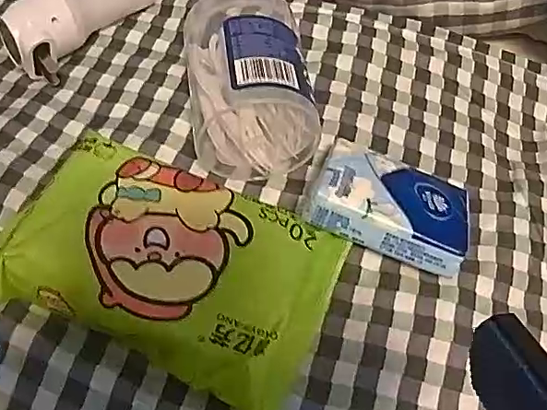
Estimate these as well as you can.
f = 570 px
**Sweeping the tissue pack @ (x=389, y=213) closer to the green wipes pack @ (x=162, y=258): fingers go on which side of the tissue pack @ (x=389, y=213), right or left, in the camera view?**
right

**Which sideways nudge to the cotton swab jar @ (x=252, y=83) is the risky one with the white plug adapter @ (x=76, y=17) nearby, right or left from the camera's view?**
left

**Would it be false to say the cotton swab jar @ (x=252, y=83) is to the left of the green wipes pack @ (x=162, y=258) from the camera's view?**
yes

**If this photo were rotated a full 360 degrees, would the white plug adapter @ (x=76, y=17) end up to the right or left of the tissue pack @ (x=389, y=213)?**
left

